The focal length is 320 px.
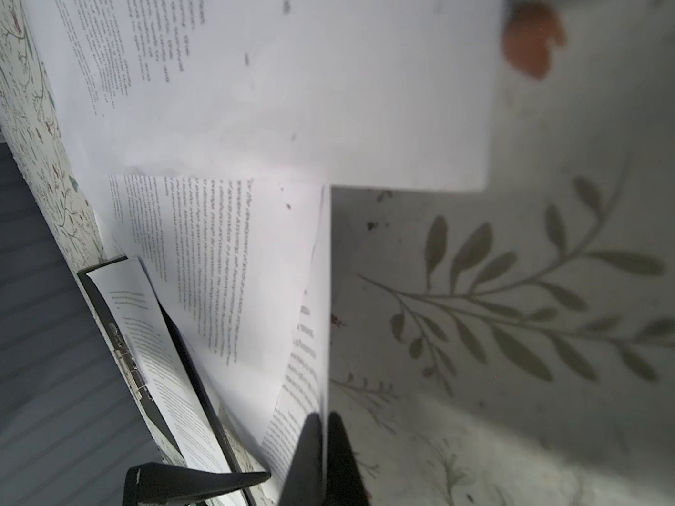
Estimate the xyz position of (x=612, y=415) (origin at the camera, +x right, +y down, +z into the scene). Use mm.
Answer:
(53, 29, 64)

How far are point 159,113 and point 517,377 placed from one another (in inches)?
6.10

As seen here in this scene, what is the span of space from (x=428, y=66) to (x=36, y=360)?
0.923m

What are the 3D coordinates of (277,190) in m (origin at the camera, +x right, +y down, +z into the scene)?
(-0.019, -0.018, 0.099)

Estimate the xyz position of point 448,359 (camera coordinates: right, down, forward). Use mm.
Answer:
(29, 26, 86)

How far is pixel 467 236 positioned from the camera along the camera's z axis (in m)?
0.070

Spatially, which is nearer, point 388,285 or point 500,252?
point 500,252

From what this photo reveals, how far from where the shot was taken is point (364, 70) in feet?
0.225

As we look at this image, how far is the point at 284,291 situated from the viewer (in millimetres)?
122

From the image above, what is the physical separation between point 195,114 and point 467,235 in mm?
101

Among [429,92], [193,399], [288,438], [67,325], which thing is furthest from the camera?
[67,325]

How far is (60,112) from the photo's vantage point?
0.248m

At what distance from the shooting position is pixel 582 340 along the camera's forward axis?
0.063 m

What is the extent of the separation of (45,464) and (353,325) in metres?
0.922

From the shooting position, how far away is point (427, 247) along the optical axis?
0.253 ft

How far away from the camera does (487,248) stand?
0.068 m

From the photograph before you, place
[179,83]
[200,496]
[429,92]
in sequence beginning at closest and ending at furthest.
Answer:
[429,92] < [179,83] < [200,496]

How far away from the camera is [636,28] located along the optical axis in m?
0.044

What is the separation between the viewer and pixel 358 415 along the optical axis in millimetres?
124

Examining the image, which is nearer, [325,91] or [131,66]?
[325,91]

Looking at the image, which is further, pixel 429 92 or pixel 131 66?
pixel 131 66

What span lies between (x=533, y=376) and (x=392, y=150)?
0.182ft

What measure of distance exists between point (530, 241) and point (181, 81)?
0.120 m
